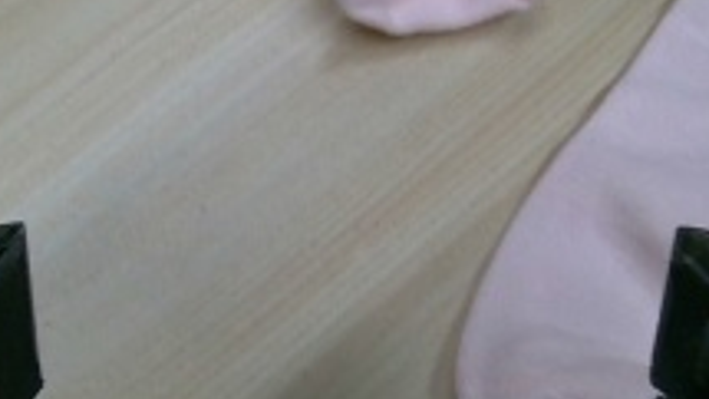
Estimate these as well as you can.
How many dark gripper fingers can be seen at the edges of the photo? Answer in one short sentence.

Two dark gripper fingers can be seen.

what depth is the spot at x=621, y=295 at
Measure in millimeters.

162

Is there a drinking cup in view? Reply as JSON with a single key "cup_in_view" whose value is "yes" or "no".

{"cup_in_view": "no"}

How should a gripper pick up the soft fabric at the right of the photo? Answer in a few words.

Pinch an edge and lift gently

